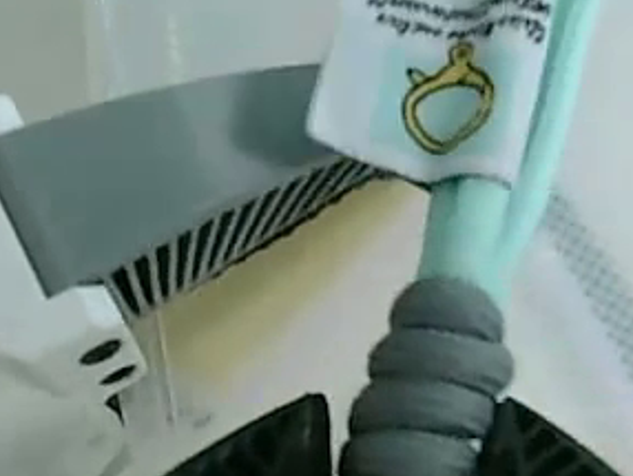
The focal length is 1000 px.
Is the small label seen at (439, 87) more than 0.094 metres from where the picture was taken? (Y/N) Y.
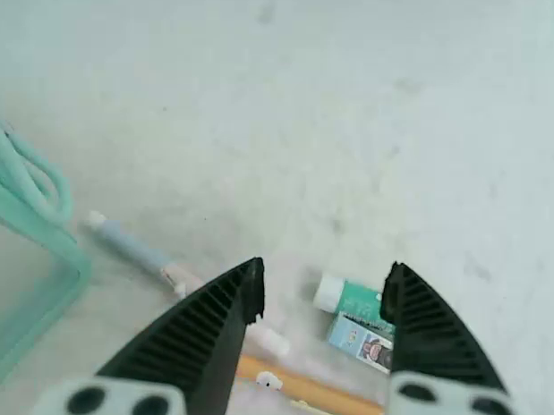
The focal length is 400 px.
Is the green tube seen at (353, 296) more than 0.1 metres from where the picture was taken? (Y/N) Y.
